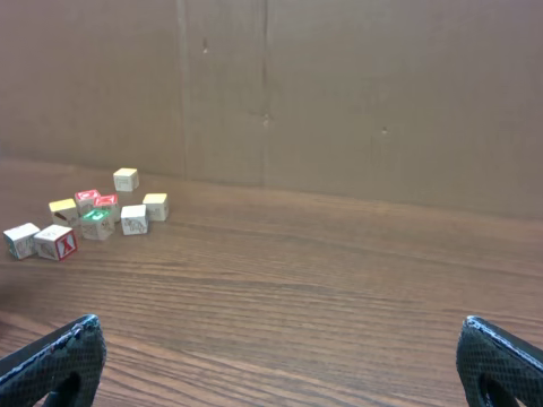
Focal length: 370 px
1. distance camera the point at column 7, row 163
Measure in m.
I'd say 0.737 meters.
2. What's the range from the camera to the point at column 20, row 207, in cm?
Roughly 56.3 centimeters from the viewpoint.
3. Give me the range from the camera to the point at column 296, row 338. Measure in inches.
The camera is 13.2 inches from the point at column 296, row 338.
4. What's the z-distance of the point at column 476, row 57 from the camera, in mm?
Somewhere near 493 millimeters.
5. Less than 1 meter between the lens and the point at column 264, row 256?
yep
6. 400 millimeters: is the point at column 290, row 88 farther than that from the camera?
yep
